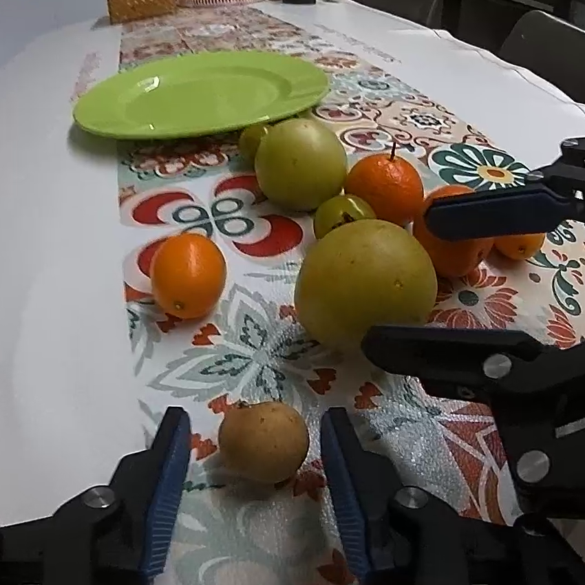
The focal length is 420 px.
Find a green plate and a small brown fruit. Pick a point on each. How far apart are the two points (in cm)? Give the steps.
Green plate: pixel (181, 96), depth ≈ 33.5 cm
Small brown fruit: pixel (261, 438), depth ≈ 11.1 cm
Offset in the image plane ≈ 23.3 cm
Depth offset = 33.5 - 11.1 = 22.4 cm
Distance = sqrt(offset in the image plane^2 + depth offset^2) = sqrt(23.3^2 + 22.4^2) = 32.3 cm
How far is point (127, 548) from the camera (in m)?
0.068
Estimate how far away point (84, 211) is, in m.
0.232
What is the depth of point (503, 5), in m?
1.520
